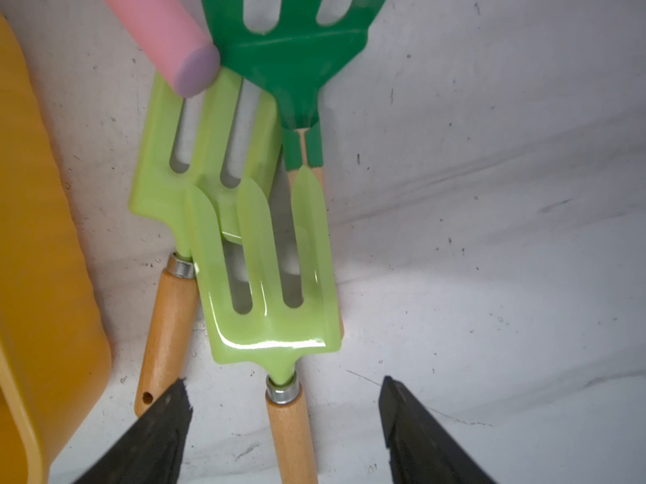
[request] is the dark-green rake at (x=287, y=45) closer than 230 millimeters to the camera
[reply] yes
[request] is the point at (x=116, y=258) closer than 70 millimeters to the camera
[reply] no
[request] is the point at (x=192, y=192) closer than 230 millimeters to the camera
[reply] yes
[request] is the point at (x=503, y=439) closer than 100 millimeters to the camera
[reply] no
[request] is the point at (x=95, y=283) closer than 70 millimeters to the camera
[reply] no
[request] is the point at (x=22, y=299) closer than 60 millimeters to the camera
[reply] no
